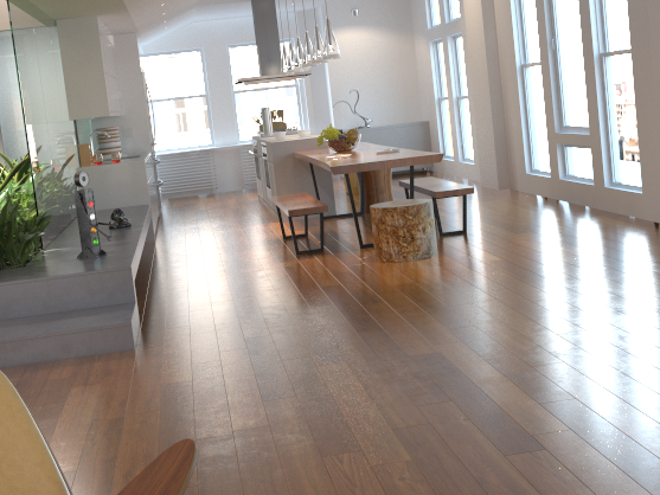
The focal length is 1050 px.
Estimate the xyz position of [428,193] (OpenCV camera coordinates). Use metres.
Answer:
(0.81, -0.45, 8.65)

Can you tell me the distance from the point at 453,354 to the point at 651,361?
0.89 m

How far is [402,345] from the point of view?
513 centimetres

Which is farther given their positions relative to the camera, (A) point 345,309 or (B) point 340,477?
(A) point 345,309

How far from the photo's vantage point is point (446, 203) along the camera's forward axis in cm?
1096

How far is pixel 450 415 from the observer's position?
3.98 meters

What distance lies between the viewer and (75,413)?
4557mm

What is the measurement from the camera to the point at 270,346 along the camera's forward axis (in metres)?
5.41

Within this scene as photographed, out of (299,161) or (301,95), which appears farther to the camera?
(301,95)

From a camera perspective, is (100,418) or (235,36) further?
(235,36)

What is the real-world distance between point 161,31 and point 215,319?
28.5 ft

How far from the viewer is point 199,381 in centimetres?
486

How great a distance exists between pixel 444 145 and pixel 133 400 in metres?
10.4

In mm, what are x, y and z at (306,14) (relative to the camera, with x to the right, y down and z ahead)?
(-350, -3440, 15397)

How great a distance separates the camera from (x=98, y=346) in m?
5.66

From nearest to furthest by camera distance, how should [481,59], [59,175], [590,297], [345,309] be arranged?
[590,297] < [345,309] < [59,175] < [481,59]

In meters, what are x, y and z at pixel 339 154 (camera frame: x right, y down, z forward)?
(0.08, -0.80, 9.00)

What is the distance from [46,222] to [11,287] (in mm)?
1283

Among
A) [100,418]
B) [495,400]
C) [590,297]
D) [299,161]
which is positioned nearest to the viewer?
[495,400]

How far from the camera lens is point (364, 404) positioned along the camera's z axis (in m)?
4.23

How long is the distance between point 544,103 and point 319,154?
2.27 m

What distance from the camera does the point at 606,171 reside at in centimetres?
898

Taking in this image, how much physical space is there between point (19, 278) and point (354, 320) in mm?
2023
